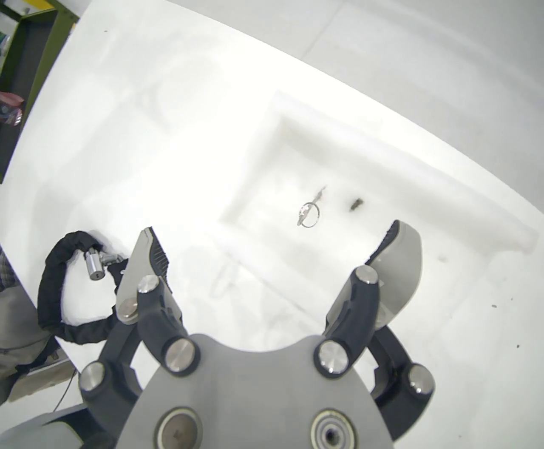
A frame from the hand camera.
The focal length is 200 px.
### What distance separates the spot at (150,260) from the camera? (in cm) Just the number.
9.8

### quick q: the spot at (114,259) farther from cam than the key at (304,212)? Yes or no?
yes

### What distance separates the spot at (64,30) from the camera? (in cm) Just the number.
61.2

### What's the distance from my viewpoint to the spot at (67,379)? (in cm) Just the number.
76.8

### Tell me the distance from the viewpoint to the spot at (135,214). (in cm) Just the number.
29.6

### When you look at this picture and think about how far things are from the camera, which would you say is nearer, the spot at (137,177) or the spot at (393,348)?
spot at (393,348)

